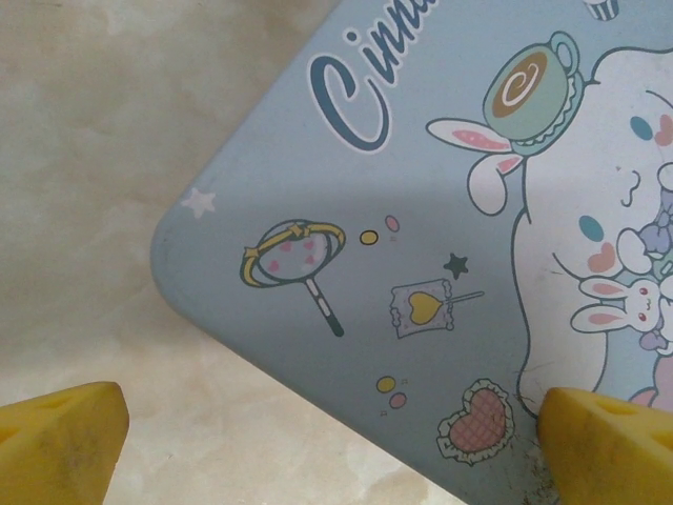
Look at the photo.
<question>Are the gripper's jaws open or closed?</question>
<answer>Wide open</answer>
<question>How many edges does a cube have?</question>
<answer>Twelve</answer>
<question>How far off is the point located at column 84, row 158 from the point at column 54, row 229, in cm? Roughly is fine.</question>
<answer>3 cm</answer>
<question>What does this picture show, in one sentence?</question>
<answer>A pale blue board or mat with rounded corners, printed with a white long-eared cartoon character and small drawings, lies on a beige marbled surface between two yellow gripper fingers.</answer>
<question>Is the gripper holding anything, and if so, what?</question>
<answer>No, nothing is held between its fingers.</answer>
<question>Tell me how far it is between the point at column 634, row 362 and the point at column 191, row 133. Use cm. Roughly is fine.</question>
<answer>16 cm</answer>
